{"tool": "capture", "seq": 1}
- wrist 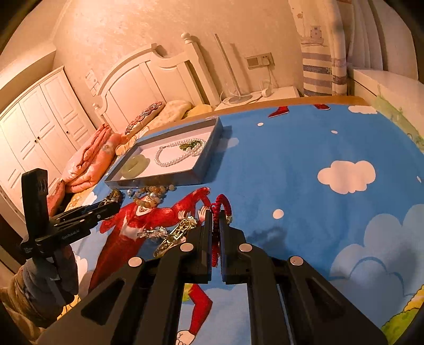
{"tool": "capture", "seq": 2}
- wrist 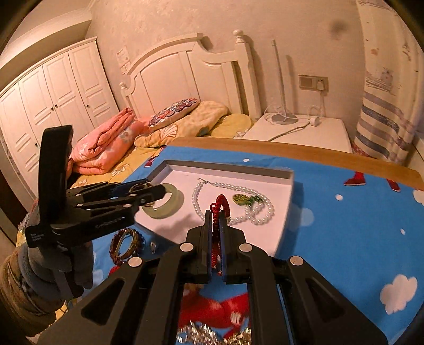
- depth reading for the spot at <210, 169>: 33.4 centimetres.
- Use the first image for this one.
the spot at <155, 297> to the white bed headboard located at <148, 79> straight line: 144.7 centimetres.
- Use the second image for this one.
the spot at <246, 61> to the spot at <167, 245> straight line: 96.2 centimetres.
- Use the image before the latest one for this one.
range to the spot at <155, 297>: 4.2 centimetres.
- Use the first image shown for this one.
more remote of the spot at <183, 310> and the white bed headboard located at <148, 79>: The white bed headboard located at <148, 79>.
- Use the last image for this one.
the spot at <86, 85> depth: 142.9 centimetres.
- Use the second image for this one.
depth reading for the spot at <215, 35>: 77.5 centimetres.
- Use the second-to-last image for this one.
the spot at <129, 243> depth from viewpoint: 21.9 centimetres.
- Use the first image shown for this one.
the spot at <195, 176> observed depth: 24.8 centimetres.
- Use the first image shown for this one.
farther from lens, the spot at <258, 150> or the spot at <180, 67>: The spot at <180, 67>.
